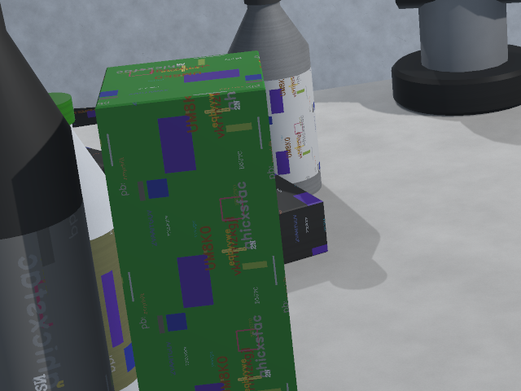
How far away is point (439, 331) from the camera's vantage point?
2.474 feet

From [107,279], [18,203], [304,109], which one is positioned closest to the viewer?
[18,203]

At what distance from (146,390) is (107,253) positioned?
0.108 meters

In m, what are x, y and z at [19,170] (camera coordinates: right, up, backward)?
(-0.108, 0.011, -0.553)

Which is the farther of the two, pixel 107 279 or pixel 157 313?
pixel 107 279

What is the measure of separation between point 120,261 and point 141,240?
1.4 cm

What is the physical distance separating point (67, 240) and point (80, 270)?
0.019 meters

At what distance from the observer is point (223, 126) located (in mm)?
543

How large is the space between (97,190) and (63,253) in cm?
9.0

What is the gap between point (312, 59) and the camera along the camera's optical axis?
348.6 cm

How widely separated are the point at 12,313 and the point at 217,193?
11.3cm

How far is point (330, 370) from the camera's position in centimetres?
72.2

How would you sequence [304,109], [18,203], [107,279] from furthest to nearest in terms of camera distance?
[304,109] → [107,279] → [18,203]

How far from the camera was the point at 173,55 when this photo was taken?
11.582 feet

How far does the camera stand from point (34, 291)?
572mm

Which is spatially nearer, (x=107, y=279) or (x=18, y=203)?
(x=18, y=203)

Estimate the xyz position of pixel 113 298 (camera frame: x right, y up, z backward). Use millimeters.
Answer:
(-81, -57, -679)

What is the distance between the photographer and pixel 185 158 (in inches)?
21.55

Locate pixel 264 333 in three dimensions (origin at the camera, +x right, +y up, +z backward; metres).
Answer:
(0.002, -0.065, -0.579)

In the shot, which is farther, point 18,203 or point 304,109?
point 304,109

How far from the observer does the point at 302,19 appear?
3.447 meters

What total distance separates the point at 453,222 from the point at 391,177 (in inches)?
4.56

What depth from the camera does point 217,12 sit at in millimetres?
3469
